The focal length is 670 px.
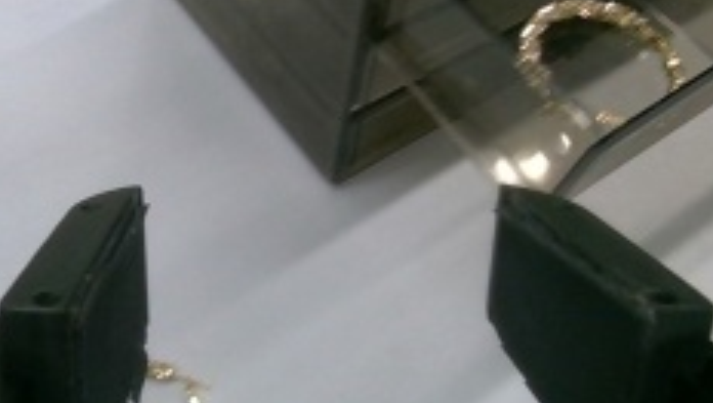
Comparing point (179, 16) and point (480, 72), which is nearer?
point (480, 72)

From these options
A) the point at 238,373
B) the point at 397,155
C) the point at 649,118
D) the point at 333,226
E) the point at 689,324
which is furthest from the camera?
the point at 397,155

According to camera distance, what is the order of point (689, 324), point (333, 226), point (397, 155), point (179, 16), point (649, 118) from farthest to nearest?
point (179, 16) > point (397, 155) > point (333, 226) > point (649, 118) > point (689, 324)

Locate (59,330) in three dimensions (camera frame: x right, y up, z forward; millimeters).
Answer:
(-31, -13, 65)

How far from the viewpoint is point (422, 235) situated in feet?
0.778

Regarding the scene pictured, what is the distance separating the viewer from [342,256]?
0.228 metres

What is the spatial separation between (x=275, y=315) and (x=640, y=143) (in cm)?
11.5

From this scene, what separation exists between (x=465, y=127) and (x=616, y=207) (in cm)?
11.0

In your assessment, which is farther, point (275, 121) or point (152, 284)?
point (275, 121)

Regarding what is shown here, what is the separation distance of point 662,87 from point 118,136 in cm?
21.7

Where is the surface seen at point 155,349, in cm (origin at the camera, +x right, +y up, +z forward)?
(-6.3, -4.6, 20.2)

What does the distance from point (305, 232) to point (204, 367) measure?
0.058m

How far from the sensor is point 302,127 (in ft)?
0.772

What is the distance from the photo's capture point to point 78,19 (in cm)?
26.7

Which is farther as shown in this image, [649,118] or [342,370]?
[342,370]

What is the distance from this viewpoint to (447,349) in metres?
0.217

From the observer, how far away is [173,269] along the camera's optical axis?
0.707 feet

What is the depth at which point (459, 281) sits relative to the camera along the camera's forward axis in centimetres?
23.0

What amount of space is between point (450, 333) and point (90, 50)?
0.176 metres

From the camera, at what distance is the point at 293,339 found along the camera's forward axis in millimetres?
210

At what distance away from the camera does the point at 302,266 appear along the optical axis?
0.224 meters

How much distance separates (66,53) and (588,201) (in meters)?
0.208

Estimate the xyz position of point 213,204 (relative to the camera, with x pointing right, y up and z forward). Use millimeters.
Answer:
(-51, -1, 231)
